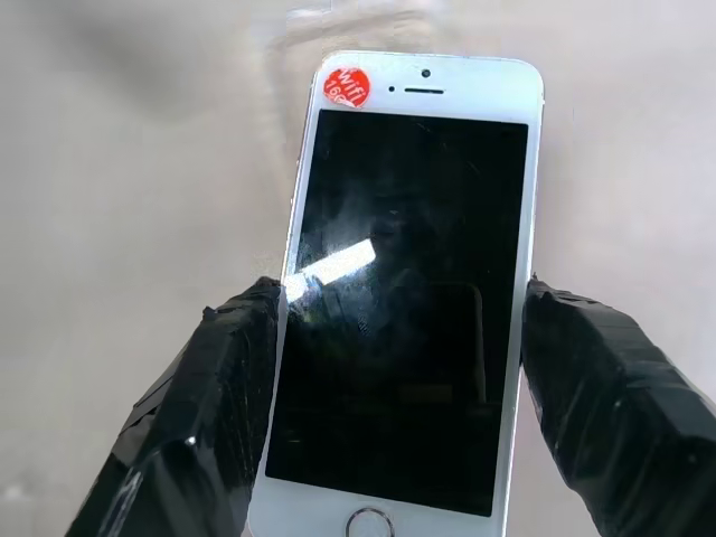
depth of the spot at (348, 392) - 0.095 metres
estimated depth of the spot at (227, 224) - 0.126 metres
closer one (the spot at (491, 172), the spot at (454, 24)) - The spot at (491, 172)
nearer to lens (the spot at (218, 237) / the spot at (557, 349)) - The spot at (557, 349)
3D dist the spot at (491, 172) to the spot at (227, 224) - 0.073 metres
3D dist the spot at (348, 392) to the spot at (454, 24) - 0.116 metres
camera-to-spot at (597, 265) distance - 0.122 metres
